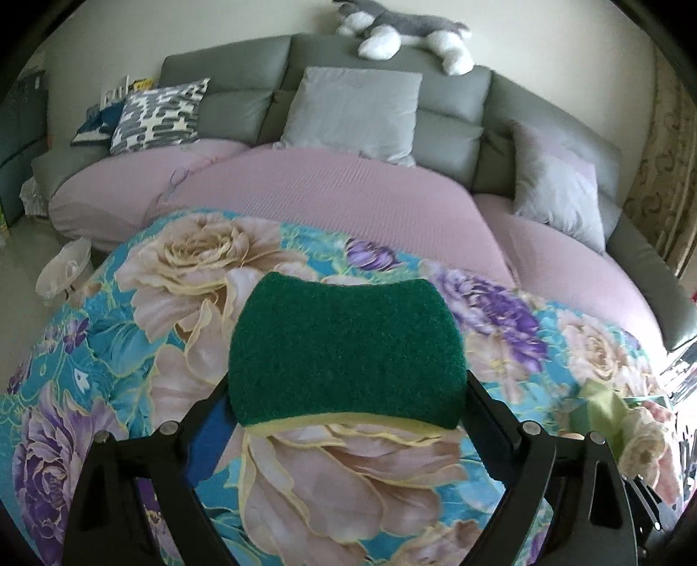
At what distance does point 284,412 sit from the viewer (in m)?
0.085

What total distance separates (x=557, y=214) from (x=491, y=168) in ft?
0.962

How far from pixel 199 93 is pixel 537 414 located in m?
1.378

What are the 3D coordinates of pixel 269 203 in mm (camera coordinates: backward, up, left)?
(-428, 166, 135)

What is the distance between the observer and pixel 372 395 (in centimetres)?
8.9

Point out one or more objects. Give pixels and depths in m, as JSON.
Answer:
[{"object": "sponge", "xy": [344, 348], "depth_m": 0.099}]

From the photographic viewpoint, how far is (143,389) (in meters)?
0.166

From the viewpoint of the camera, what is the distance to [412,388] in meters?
0.091

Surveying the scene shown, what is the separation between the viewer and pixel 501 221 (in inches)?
24.15

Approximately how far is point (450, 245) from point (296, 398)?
40.3 cm

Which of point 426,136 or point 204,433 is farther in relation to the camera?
point 426,136

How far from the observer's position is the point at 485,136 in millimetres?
742

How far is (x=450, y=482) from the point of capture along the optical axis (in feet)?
0.526

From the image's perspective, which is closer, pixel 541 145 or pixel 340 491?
pixel 340 491

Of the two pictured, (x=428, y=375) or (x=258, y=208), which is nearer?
(x=428, y=375)

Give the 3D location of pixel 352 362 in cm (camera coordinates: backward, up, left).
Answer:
(-9.6, -2.3, -0.2)

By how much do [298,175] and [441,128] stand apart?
1.862ft

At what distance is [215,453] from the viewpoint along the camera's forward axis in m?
0.073
